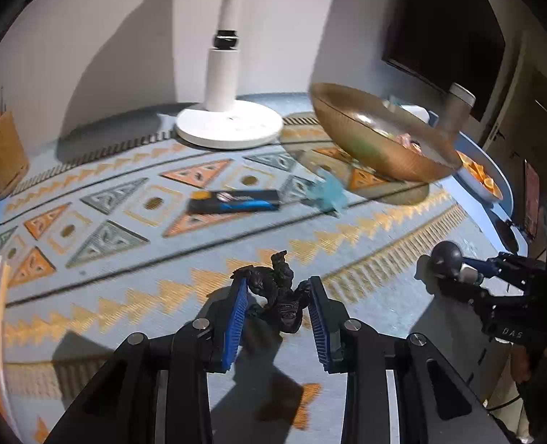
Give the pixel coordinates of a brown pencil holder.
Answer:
[5,158]

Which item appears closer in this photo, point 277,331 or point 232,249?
point 277,331

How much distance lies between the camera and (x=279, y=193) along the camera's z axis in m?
0.220

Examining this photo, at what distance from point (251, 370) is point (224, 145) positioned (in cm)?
23.2

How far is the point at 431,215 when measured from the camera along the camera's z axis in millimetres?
246

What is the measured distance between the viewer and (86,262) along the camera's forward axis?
0.132 m

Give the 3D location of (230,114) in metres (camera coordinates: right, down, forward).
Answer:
(-0.064, -0.159, 0.297)

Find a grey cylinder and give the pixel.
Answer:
(456, 107)

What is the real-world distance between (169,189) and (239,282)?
0.138 m

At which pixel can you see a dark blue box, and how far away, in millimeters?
(235, 201), 188 millimeters

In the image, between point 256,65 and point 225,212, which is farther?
point 256,65

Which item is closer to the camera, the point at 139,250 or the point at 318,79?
the point at 139,250

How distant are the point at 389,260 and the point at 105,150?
37.2 centimetres

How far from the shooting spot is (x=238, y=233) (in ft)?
0.589

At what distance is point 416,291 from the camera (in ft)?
0.538

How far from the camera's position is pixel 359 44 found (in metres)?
0.357

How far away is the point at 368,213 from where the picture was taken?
223 mm

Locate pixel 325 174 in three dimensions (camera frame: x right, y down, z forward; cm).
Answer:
(5.4, -4.9, 22.3)

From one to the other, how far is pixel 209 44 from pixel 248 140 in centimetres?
21.1

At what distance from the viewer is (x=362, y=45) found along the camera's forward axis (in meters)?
0.359
